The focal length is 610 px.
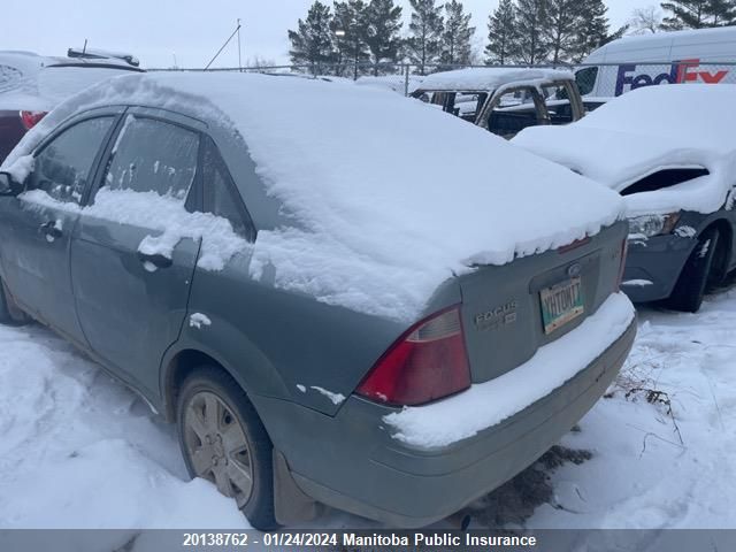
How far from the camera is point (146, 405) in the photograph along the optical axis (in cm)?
321

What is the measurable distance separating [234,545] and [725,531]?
75.3 inches

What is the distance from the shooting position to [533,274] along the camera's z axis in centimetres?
205

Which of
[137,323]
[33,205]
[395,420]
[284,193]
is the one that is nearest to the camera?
[395,420]

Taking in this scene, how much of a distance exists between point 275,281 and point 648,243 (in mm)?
3078

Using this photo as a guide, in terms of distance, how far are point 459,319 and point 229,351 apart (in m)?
0.82

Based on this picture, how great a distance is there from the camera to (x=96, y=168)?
2.95m

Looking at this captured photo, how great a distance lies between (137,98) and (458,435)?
2.09 meters

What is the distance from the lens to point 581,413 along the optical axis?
90.4 inches

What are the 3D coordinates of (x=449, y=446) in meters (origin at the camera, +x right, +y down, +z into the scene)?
(0.23, 0.49, 1.75)

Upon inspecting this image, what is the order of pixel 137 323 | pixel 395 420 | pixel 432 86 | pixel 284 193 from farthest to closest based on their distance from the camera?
pixel 432 86 → pixel 137 323 → pixel 284 193 → pixel 395 420

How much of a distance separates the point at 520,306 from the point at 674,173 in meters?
3.42

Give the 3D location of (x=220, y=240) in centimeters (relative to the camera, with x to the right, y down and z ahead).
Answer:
(-53, -13, 221)

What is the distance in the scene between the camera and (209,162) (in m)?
2.32

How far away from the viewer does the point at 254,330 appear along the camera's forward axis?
6.64 feet

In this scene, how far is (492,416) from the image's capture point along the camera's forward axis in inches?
72.8

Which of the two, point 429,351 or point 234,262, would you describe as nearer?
point 429,351

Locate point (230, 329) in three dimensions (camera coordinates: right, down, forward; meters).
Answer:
(-0.47, 0.18, 2.10)

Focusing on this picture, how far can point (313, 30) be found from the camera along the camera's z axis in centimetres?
4581

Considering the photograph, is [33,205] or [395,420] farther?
[33,205]

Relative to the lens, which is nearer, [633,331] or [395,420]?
[395,420]

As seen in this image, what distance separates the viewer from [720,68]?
12.9 meters

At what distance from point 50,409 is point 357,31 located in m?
45.5
